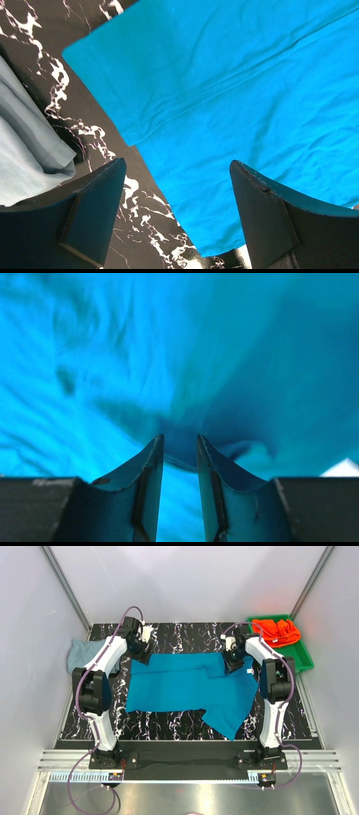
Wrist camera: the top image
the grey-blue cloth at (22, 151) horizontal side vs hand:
Left.
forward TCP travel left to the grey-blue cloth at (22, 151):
4.7 centimeters.
